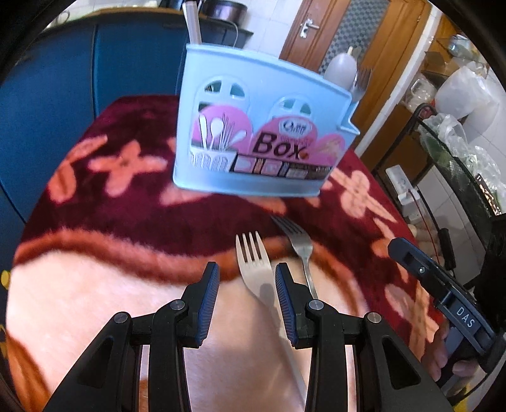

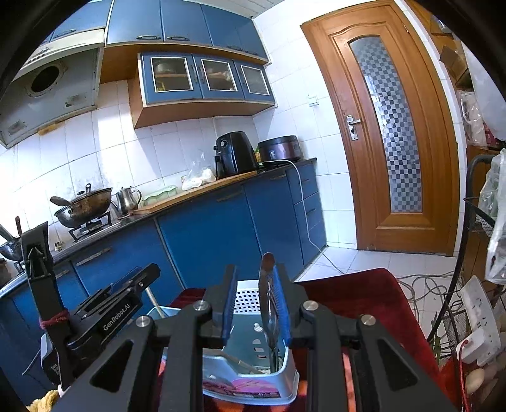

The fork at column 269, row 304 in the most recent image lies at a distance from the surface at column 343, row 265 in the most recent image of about 53.0 inches.
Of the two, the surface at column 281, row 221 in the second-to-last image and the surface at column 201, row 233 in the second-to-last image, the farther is the surface at column 281, row 221 in the second-to-last image.
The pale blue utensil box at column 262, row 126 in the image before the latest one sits 5.9 inches from the camera.
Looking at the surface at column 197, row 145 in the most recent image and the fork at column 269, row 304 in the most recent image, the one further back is the surface at column 197, row 145 in the most recent image.
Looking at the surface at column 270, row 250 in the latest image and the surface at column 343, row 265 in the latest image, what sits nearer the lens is the surface at column 270, row 250 in the latest image.
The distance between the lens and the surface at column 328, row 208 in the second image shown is 59.9 inches.
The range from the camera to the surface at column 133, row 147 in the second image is 38.9 inches.
